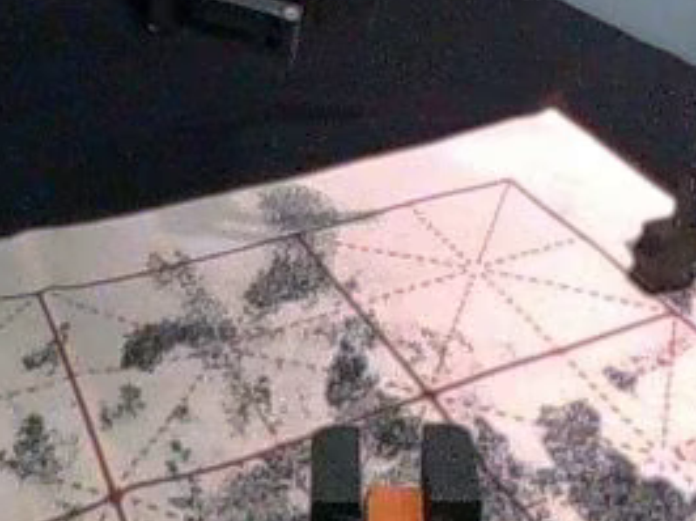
Input: In this picture, how far from the camera is the spot at [692, 396] in cm?
Output: 32.6
Input: Measure how far the spot at [692, 396] and the spot at [419, 192] are from each other. (in cm)
Output: 14.4
Input: Assess if the spot at [658, 378] is at a larger distance from the camera than the spot at [453, 200].
Output: No
Input: So how much further back is the spot at [419, 192] than the spot at [17, 511], then in cm?
Output: 13.9
Input: What depth would a depth sensor at the camera report for the spot at [532, 509] in cm?
Output: 29.0
